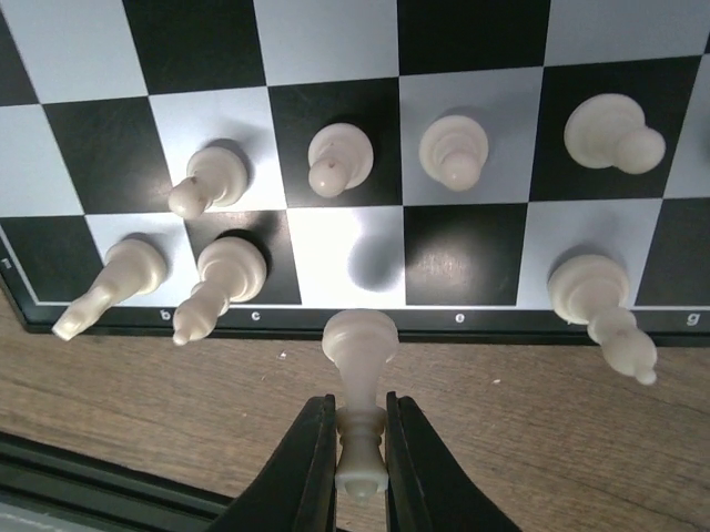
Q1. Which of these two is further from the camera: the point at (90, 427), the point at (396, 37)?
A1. It's the point at (90, 427).

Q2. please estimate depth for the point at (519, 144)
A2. Roughly 10 centimeters.

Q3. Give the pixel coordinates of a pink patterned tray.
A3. I don't see the pink patterned tray anywhere in the frame.

